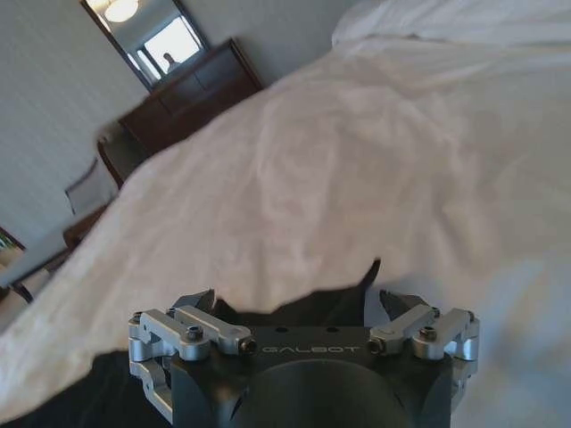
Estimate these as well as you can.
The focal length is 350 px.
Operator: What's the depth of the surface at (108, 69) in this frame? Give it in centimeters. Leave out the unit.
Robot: 313.4
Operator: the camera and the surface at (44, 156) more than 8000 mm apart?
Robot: no
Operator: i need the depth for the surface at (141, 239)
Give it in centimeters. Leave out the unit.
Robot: 67.6
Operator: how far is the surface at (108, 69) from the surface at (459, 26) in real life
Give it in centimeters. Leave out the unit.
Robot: 334.3
